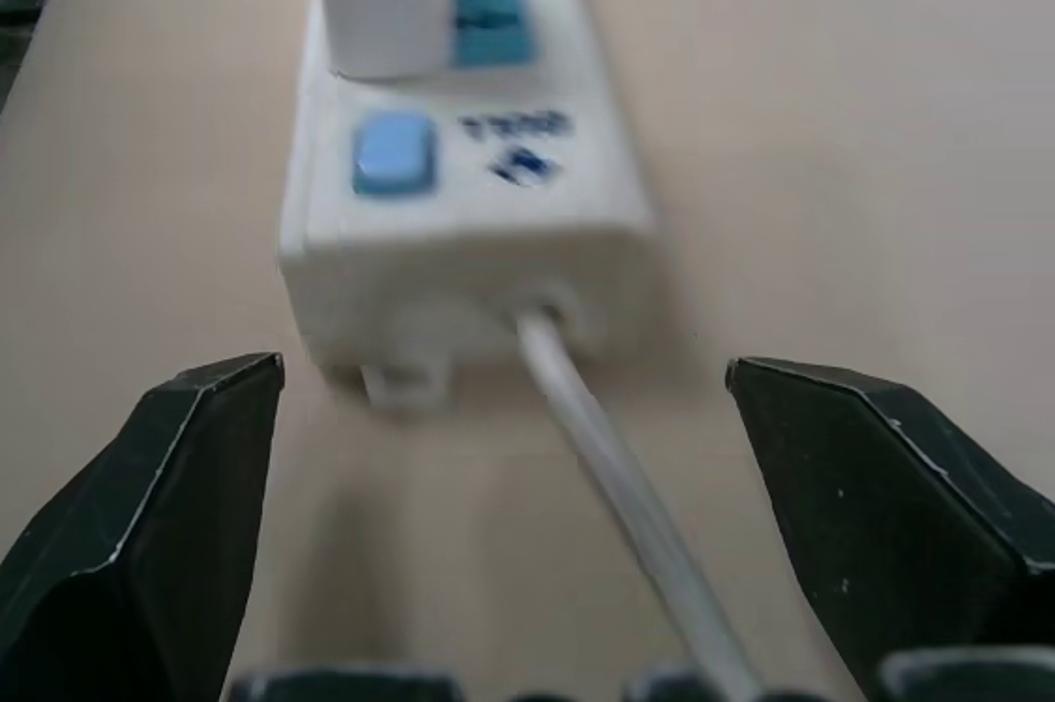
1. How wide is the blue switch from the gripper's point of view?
Approx. 13mm.
